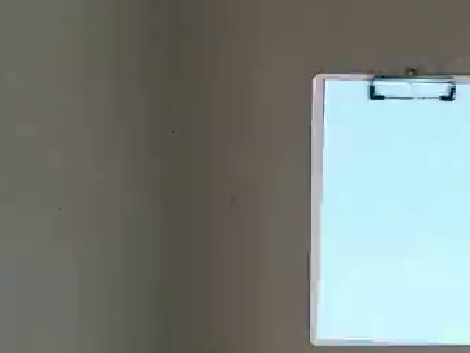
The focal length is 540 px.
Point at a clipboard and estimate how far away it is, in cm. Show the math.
Pixel: (409, 148)
Opposite edges: (409, 344), (412, 71)
Span in the image = √((412 - 409)² + (344 - 71)²) = 273 px
Actual span ≈ 31.3 cm
Depth = focal length · actual span / span in the image = 540 · 31.3 / 273 = 61.9 cm
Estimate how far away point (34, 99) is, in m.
0.59
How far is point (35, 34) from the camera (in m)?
0.59
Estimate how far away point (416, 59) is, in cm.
59.9
